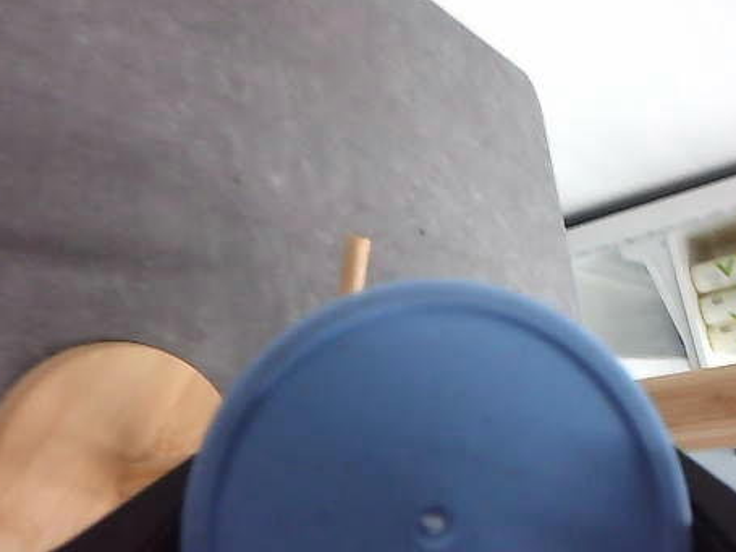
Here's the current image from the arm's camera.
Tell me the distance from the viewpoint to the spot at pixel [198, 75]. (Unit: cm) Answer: That's 50.8 cm.
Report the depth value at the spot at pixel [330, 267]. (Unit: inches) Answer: Estimated at 22.3 in.
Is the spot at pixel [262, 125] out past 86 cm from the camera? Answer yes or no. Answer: no
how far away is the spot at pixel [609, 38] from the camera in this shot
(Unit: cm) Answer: About 97.2 cm from the camera.
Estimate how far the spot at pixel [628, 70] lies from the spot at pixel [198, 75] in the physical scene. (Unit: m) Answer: 0.769 m
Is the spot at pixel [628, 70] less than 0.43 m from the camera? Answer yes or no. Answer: no
